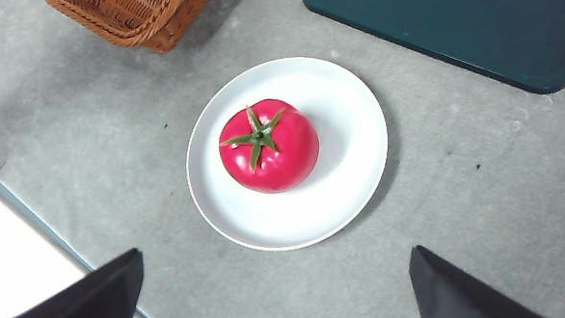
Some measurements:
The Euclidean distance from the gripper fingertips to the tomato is 22.5cm.
